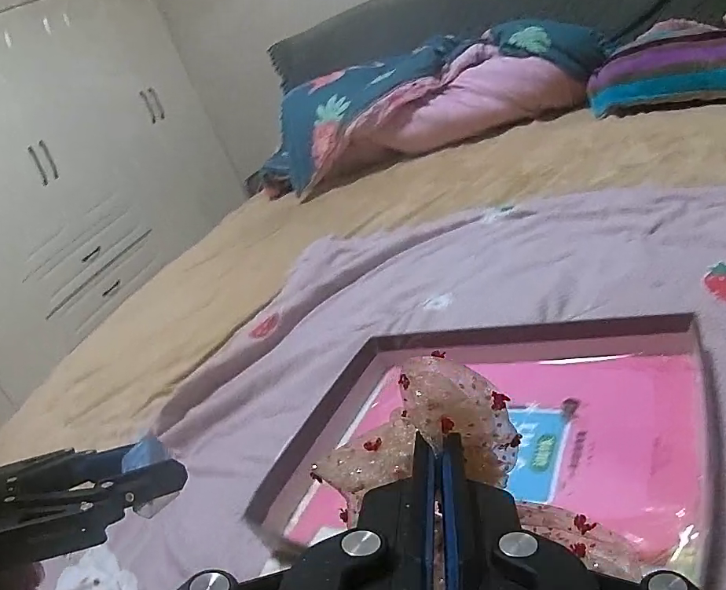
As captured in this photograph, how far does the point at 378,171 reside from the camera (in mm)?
1368

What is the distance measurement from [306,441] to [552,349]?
0.221m

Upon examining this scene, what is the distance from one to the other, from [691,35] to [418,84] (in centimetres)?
73.8

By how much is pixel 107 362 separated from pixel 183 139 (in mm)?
2069

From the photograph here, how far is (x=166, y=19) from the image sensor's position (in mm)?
2527

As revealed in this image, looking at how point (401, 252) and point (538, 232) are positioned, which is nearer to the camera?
point (538, 232)

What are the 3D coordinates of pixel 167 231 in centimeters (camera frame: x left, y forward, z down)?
(109.8, 253.2, -36.2)

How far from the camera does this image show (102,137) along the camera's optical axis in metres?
2.216

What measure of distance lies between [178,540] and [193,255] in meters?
1.218

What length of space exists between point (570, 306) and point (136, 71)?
2.816 meters

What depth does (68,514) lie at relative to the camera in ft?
0.578

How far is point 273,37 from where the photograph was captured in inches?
92.28

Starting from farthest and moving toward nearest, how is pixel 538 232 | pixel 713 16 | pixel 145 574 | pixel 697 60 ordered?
pixel 713 16
pixel 697 60
pixel 538 232
pixel 145 574

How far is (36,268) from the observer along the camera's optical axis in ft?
6.192

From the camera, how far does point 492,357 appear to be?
0.412m

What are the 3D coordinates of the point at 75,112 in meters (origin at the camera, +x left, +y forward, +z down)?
(1.535, 2.070, -0.957)

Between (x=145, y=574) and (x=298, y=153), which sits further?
(x=298, y=153)

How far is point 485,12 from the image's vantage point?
170.5 centimetres

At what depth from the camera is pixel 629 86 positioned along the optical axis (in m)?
0.926

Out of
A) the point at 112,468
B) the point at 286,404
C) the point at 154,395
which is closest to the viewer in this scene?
the point at 112,468

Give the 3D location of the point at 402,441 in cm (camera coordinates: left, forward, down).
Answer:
(-1.1, 13.8, 4.3)

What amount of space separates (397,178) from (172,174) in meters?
1.880

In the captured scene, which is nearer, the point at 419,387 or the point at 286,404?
the point at 419,387
